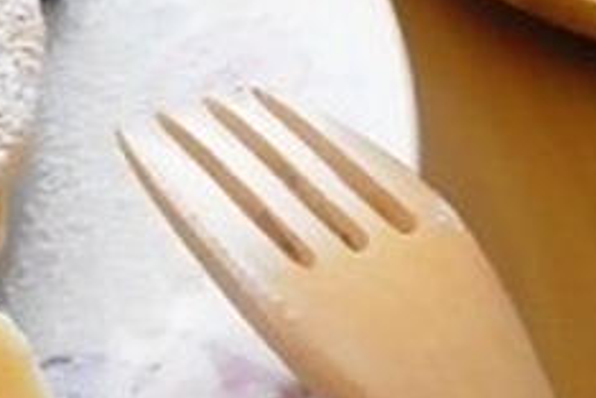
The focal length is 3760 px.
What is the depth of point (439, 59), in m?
0.467
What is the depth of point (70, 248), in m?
0.424
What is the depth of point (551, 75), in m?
0.464
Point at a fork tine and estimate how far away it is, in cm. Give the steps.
Location: (365, 167)
Opposite edges: (255, 90), (462, 225)
Apparent span = √((462 - 255)² + (225 - 90)²) = 247 px
Real span ≈ 2.7 cm
Distance from the camera = focal length · real span / apparent span = 3760 · 2.7 / 247 = 41.1 cm
